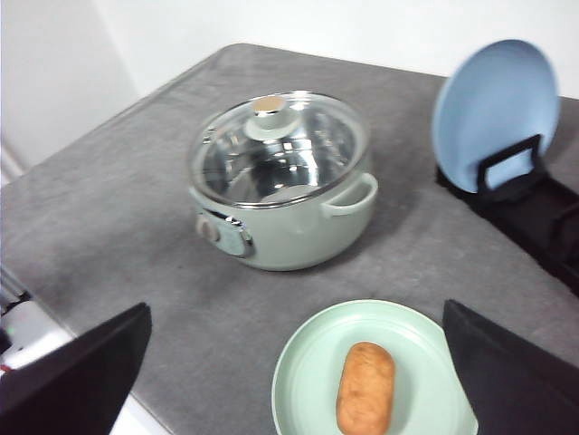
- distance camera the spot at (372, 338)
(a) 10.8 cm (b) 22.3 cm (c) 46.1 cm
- c
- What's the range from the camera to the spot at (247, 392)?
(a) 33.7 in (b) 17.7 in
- b
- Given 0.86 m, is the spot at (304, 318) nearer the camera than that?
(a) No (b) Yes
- b
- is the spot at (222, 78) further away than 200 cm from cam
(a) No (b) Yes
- a
